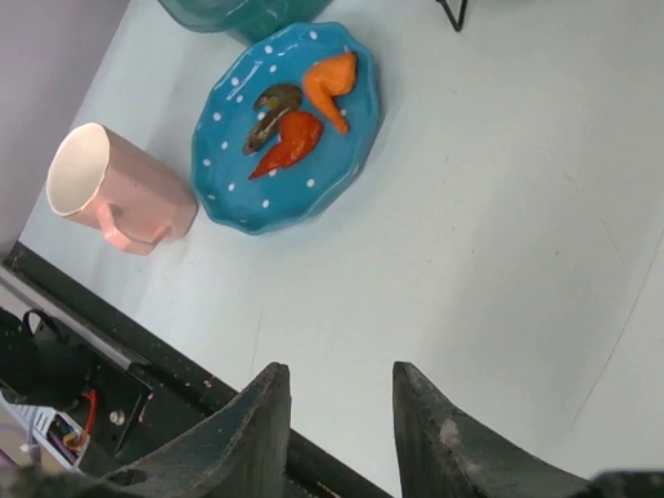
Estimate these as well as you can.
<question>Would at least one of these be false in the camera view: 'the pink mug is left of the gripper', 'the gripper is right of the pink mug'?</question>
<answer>no</answer>
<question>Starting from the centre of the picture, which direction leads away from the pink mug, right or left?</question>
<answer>right</answer>
